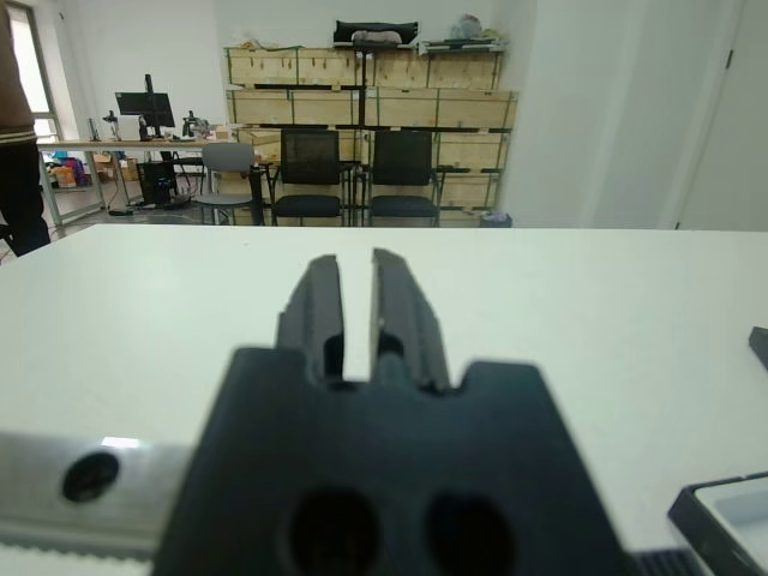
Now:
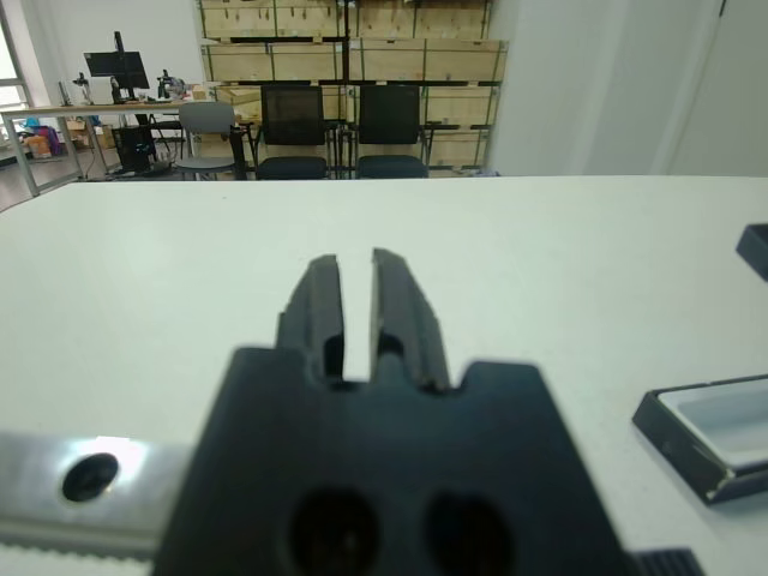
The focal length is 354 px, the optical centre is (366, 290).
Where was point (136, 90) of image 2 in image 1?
[162, 128]
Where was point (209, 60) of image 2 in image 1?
[233, 104]
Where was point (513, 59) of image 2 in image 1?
[522, 108]
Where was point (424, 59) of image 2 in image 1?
[436, 107]
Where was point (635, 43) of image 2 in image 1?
[642, 94]
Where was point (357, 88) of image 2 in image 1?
[371, 133]
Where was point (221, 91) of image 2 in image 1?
[243, 133]
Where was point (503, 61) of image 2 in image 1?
[513, 110]
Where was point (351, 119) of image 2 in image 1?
[365, 161]
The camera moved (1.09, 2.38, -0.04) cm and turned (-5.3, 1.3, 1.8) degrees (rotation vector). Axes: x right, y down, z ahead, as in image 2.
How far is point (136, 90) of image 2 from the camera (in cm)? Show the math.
Match in image 1: (162, 128)
Lens distortion: small
Corrected for the turn = (162, 128) rotated by (5.3, -1.3, -1.8) degrees = (135, 91)
Shift in x = 135 − 136 = -1 px, too small to triangulate
Depth by eye ≈ 285.8 cm
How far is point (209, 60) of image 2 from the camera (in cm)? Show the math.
Match in image 1: (233, 104)
Lens distortion: small
Corrected for the turn = (233, 104) rotated by (5.3, -1.3, -1.8) degrees = (209, 63)
Shift in y = 63 − 60 = 3 px, too small to triangulate
Depth by eye ≈ 231.7 cm
